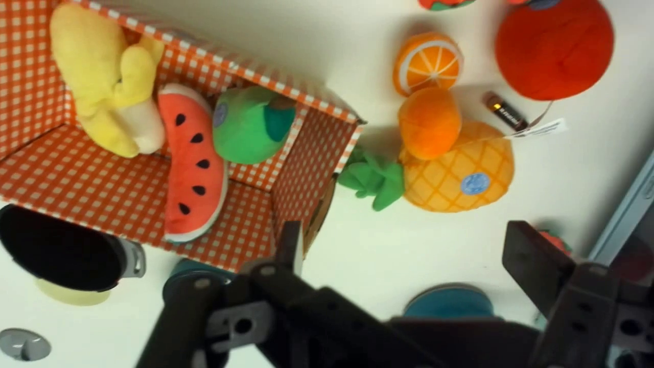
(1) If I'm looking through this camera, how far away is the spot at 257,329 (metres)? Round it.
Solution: 0.12 m.
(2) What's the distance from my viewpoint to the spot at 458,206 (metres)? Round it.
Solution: 0.34 m.
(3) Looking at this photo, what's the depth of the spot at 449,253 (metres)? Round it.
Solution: 0.48 m.
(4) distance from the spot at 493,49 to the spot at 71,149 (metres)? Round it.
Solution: 0.40 m.
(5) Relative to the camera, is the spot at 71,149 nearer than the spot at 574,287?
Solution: No.
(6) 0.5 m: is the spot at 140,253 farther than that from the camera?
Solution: No.
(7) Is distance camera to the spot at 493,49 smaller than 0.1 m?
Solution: No.
